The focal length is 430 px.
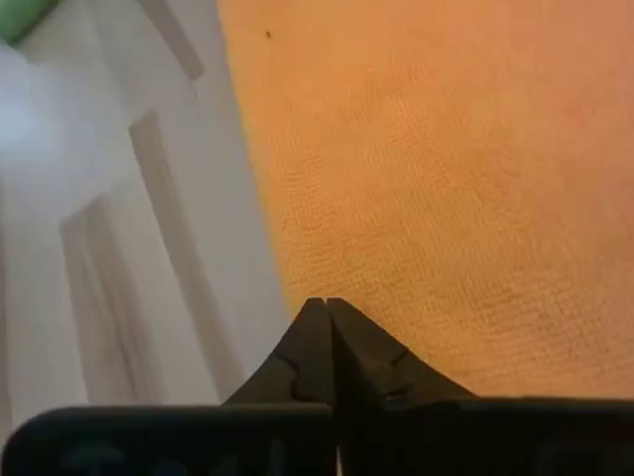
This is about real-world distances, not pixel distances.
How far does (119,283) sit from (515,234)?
0.12m

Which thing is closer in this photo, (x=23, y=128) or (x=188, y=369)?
(x=188, y=369)

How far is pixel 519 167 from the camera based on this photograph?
4.53 inches

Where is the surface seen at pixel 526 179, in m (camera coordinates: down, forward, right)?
(-0.015, 0.113, 0.053)

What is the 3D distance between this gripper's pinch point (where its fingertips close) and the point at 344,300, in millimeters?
6

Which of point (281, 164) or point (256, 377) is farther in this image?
point (281, 164)

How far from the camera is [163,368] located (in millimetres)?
126

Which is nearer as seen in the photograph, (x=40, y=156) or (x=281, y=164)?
(x=281, y=164)

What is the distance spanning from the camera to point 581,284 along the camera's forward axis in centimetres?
10.0

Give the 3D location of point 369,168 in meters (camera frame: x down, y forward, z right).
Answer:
(-0.020, 0.128, 0.015)

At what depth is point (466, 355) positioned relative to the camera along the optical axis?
0.328 ft

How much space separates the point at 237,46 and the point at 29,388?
0.480 feet

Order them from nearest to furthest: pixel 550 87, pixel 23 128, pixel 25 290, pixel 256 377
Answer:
pixel 256 377 < pixel 550 87 < pixel 25 290 < pixel 23 128

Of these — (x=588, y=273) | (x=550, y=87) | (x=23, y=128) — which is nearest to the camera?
(x=588, y=273)

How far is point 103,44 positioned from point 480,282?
0.720ft

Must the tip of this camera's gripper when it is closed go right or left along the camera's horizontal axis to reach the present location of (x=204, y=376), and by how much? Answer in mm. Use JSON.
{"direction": "left", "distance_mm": 34}

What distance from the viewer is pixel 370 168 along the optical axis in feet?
0.42

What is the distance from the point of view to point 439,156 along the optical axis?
0.403 ft

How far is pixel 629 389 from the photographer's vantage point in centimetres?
8.9

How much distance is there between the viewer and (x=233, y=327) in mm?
124

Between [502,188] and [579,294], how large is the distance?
0.102 feet

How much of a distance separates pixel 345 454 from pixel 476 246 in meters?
0.06

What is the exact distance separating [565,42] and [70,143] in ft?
0.64

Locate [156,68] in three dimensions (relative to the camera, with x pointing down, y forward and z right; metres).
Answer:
(-0.078, 0.191, -0.074)

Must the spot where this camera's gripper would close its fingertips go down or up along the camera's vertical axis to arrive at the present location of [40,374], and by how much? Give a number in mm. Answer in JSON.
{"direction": "down", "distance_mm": 28}

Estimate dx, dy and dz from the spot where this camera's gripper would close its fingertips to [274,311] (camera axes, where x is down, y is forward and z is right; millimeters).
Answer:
(2, 13, -14)

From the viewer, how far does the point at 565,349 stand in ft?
0.31
